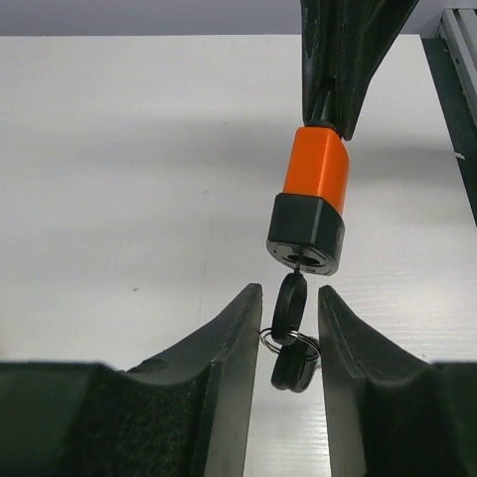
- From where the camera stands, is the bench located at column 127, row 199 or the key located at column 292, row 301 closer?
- The key is the nearer one.
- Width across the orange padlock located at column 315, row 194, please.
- Somewhere near 2.2 cm.
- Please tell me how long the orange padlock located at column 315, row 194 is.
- 4.8 cm, roughly.
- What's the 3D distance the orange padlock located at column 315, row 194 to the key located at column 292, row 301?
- About 3.8 cm, straight-line.
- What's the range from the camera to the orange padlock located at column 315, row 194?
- About 12.0 cm from the camera.
